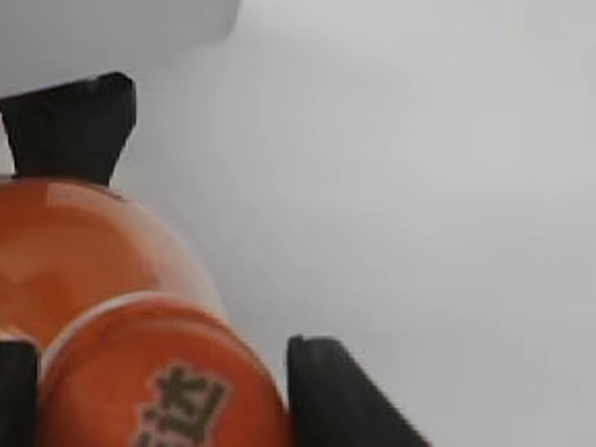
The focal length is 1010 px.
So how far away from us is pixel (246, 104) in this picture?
14.2 inches
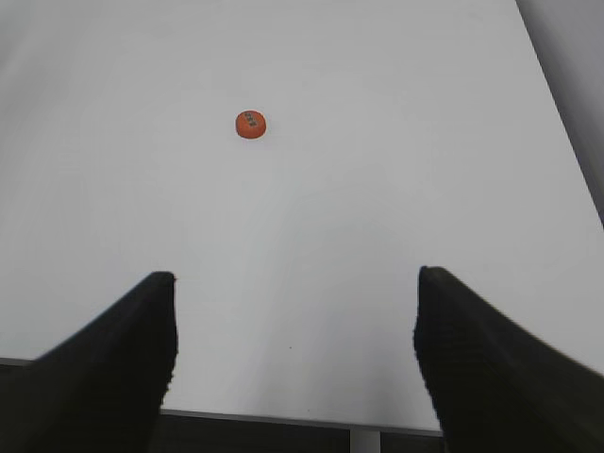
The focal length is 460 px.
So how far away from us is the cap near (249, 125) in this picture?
17.9 inches
